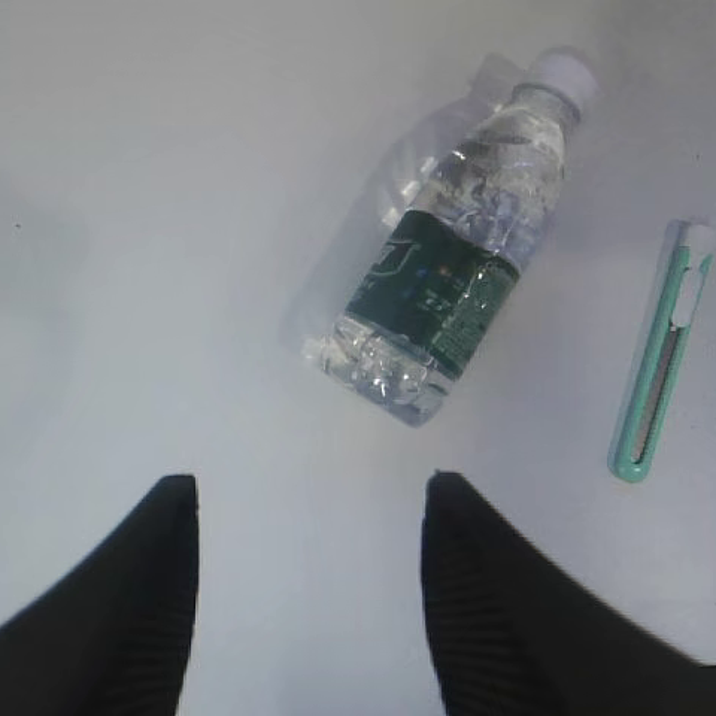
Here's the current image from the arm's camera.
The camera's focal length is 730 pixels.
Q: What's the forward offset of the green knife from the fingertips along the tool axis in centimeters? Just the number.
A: 23.0
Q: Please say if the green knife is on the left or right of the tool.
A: right
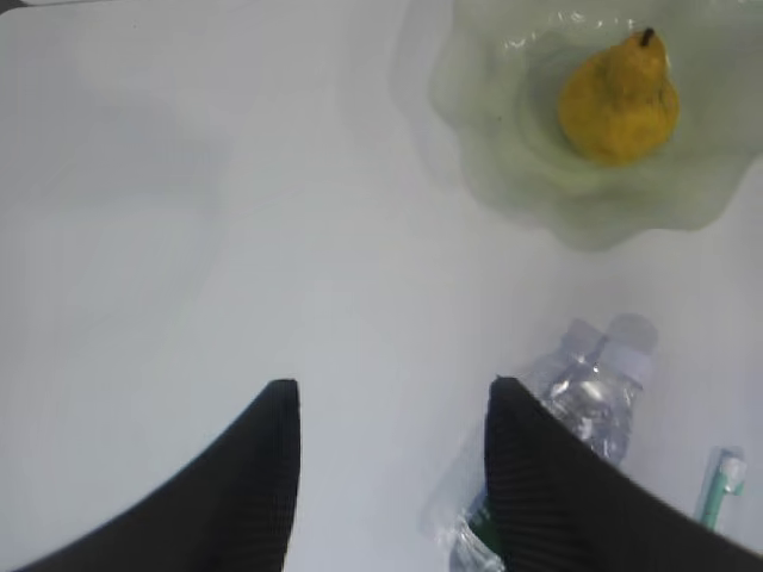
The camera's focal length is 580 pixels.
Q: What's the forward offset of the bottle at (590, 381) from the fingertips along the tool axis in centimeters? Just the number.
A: 24.6
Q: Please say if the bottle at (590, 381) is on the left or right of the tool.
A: right
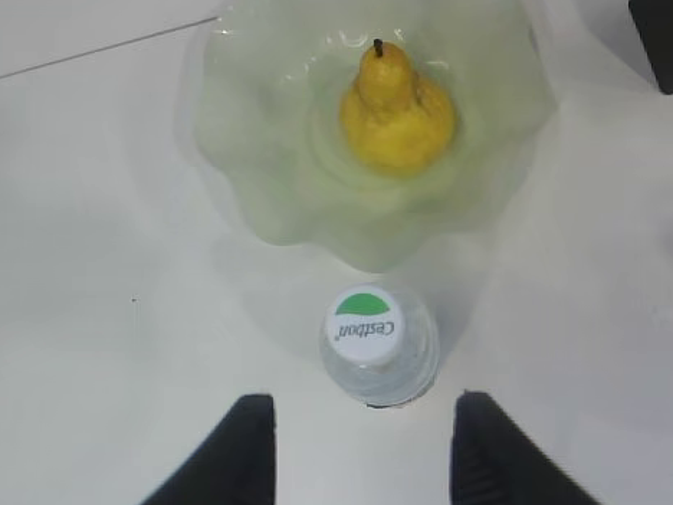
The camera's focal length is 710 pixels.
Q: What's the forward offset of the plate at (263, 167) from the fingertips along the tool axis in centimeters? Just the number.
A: 34.6
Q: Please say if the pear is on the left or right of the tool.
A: right
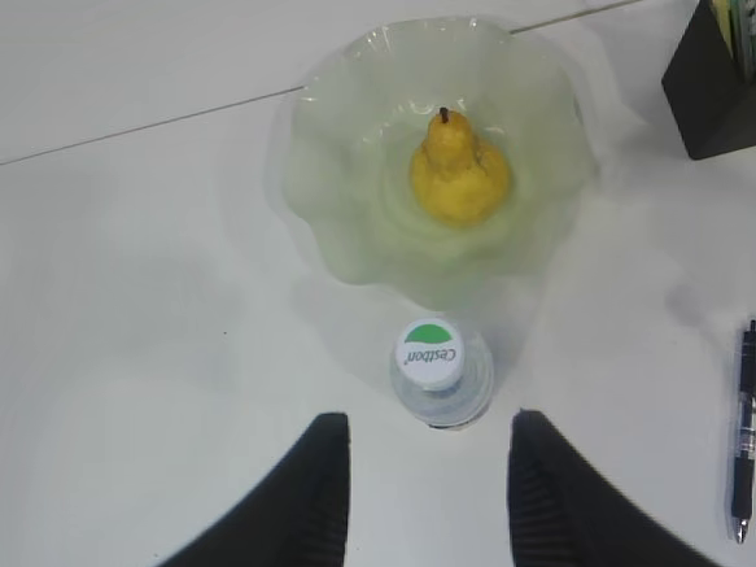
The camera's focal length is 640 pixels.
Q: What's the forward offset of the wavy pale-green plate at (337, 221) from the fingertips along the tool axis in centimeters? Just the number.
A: 35.0
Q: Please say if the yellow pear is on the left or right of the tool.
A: right
